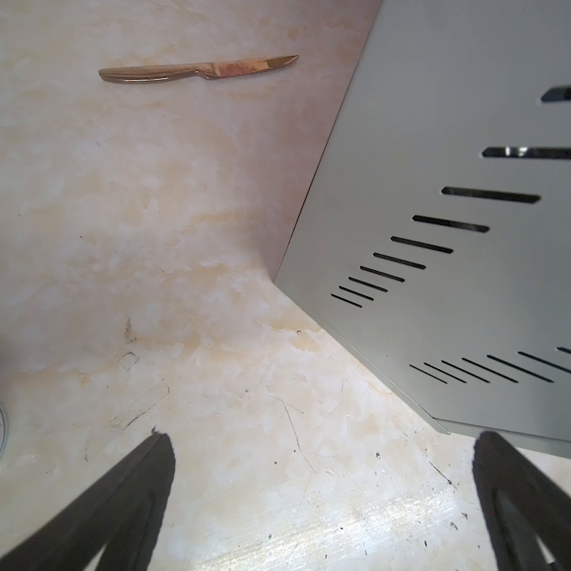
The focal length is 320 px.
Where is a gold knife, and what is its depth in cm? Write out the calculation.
Position in the image: (215, 70)
Edges: (101, 77), (289, 64)
Span in the image = sqrt((289 - 101)**2 + (77 - 64)**2) = 188 px
True span ~ 20.2 cm
Depth = focal length * true span / span in the image = 320 * 20.2 / 188 = 34.4 cm
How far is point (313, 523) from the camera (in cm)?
25.9
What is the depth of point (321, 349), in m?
0.301
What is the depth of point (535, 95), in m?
0.074
